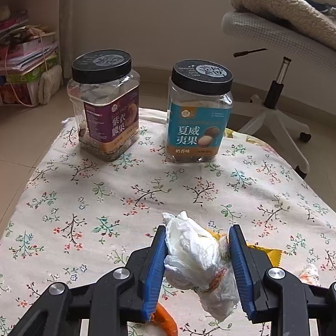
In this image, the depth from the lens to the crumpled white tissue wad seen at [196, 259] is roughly 0.097 m.
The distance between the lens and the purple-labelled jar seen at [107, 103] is 0.298 m.
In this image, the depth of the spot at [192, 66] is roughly 0.313 m.
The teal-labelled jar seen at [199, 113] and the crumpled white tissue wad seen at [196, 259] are 0.248 m apart.
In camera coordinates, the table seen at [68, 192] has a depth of 0.324 m.
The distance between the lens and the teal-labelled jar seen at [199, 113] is 0.310 m.
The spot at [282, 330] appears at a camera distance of 0.041 m.
